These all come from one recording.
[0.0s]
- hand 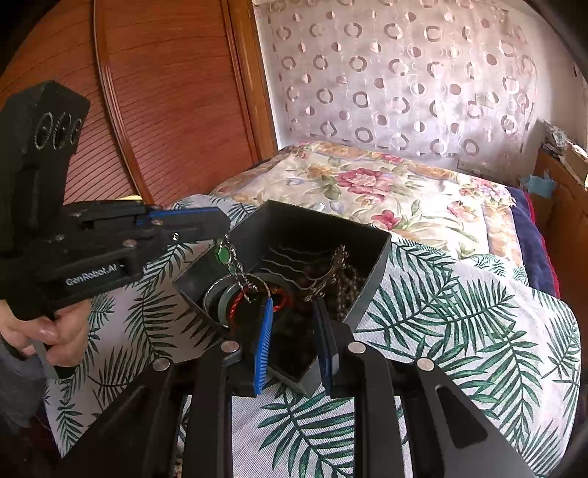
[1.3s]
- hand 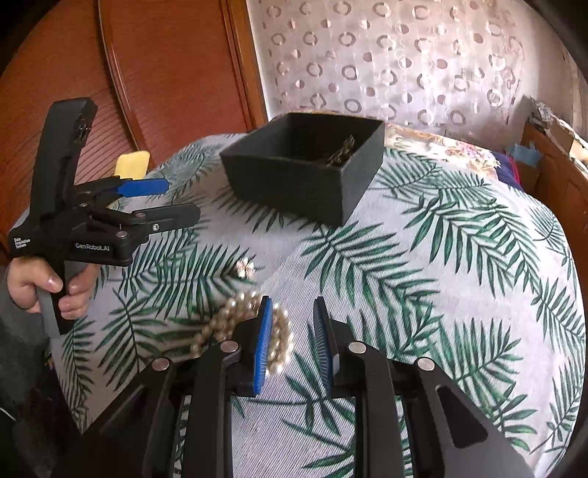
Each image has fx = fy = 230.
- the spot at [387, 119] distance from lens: 163 centimetres
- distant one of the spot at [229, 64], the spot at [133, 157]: The spot at [229, 64]
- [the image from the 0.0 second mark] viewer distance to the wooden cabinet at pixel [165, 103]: 70 centimetres
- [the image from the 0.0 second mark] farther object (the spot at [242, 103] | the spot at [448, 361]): The spot at [242, 103]
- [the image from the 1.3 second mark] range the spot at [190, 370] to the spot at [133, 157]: 68 centimetres
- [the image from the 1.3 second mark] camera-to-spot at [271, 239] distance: 19 centimetres
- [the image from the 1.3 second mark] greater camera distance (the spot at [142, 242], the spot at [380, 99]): The spot at [380, 99]
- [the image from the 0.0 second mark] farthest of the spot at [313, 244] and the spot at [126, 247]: The spot at [313, 244]
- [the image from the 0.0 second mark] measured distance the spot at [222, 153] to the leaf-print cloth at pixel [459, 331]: 120 centimetres
